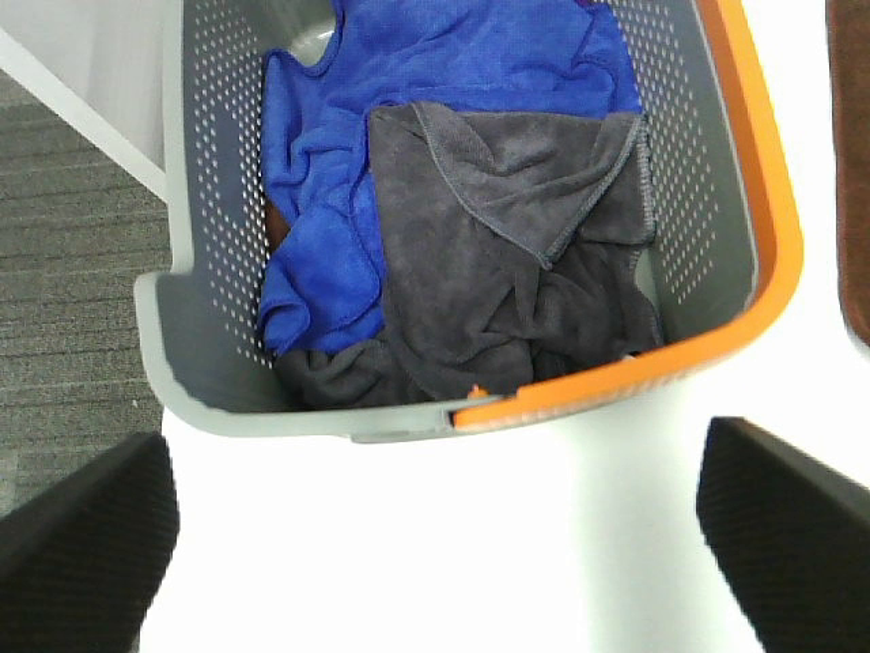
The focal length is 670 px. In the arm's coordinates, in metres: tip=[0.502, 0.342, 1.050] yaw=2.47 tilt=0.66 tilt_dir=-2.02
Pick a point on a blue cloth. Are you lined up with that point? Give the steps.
Blue cloth: at (408, 80)
Going straight down, the gripper lands at: (503, 484)
Gap right in the image: about -0.059 m
Gap up in the image: about 0.260 m
Image right, in the arm's axes = (cos(yaw), sin(yaw)) = (cos(2.47), sin(2.47)) = (-0.783, 0.622)
Image up, in the arm's axes = (-sin(yaw), cos(yaw)) = (-0.622, -0.783)
Move = gap right * image right + gap up * image up = -0.059 * (-0.783, 0.622) + 0.260 * (-0.622, -0.783) = (-0.116, -0.240) m
Target = tip + move = (0.502, 0.342) + (-0.116, -0.240) = (0.386, 0.102) m
Length of the move = sqrt((-0.116)^2 + (-0.240)^2) = 0.267 m
Lined up (within 0.02 m)? 0.267 >= 0.02, so no
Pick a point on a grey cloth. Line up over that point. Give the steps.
Grey cloth: at (517, 231)
Going straight down, the gripper lands at: (503, 484)
Gap right in the image: about 0.012 m
Gap up in the image: about 0.147 m
Image right, in the arm's axes = (cos(yaw), sin(yaw)) = (cos(2.47), sin(2.47)) = (-0.783, 0.622)
Image up, in the arm's axes = (-sin(yaw), cos(yaw)) = (-0.622, -0.783)
Move = gap right * image right + gap up * image up = 0.012 * (-0.783, 0.622) + 0.147 * (-0.622, -0.783) = (-0.101, -0.108) m
Target = tip + move = (0.502, 0.342) + (-0.101, -0.108) = (0.401, 0.234) m
Length of the move = sqrt((-0.101)^2 + (-0.108)^2) = 0.148 m
Already lined up (within 0.02 m)? 0.148 >= 0.02, so no
